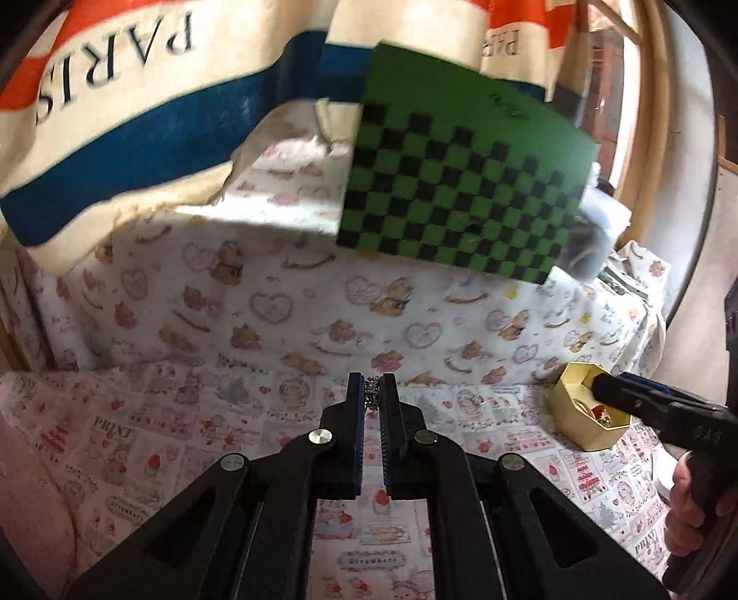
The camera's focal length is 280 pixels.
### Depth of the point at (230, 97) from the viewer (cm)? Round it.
14 cm

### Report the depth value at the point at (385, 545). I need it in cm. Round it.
14 cm

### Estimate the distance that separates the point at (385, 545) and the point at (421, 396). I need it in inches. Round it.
6 in

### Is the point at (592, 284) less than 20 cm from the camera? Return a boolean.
false

